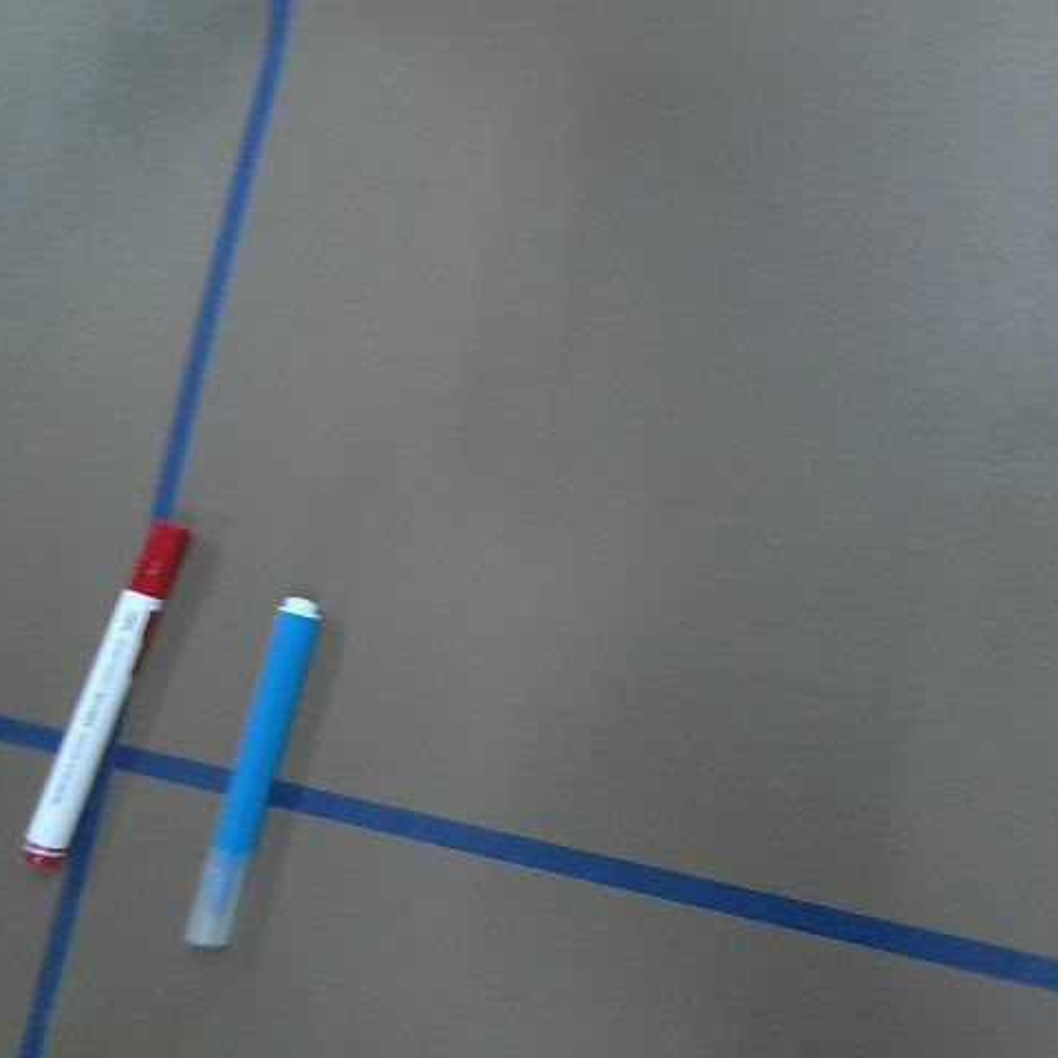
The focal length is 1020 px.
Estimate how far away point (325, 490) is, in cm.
42.0
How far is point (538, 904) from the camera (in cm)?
37.0
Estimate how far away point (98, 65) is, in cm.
48.7
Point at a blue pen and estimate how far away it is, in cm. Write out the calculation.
Pixel: (300, 618)
Edge pixels: (204, 946), (303, 600)
Size in pixels = √((303 - 204)² + (946 - 600)²) = 360 px
Physical size ≈ 13.5 cm
Distance from the camera = focal length × physical size / size in pixels = 1020 × 13.5 / 360 = 38.2 cm
